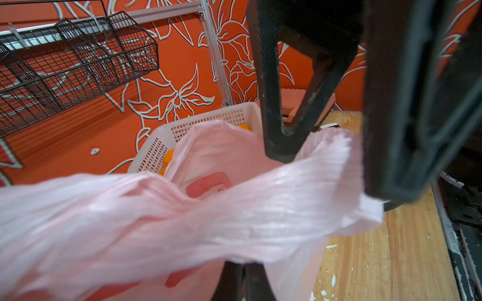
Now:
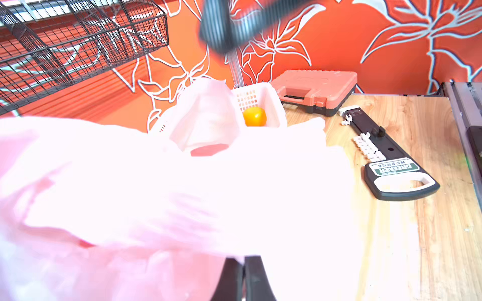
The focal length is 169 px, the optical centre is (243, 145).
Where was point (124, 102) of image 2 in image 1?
[113, 122]
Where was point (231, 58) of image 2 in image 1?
[220, 76]
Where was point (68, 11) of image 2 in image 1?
[60, 39]
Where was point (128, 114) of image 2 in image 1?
[117, 134]
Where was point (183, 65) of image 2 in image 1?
[172, 85]
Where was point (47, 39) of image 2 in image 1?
[36, 64]
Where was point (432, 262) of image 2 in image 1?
[401, 269]
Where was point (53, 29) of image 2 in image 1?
[43, 55]
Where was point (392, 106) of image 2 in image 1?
hidden
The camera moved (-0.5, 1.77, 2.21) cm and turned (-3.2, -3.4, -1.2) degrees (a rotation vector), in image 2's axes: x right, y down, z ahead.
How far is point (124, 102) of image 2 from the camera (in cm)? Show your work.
Same point in image 1: (113, 122)
Lens distortion: small
With the camera's turn undone = (113, 122) rotated by (3.2, 3.4, 1.2) degrees = (128, 111)
Disparity in y = 111 - 102 = 9 px, too small to triangulate
Estimated depth ~ 49.5 cm
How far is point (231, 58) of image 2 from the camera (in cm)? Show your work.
Same point in image 1: (220, 76)
Lens distortion: small, but non-square pixels can throw off triangulation
Estimated depth ~ 81.2 cm
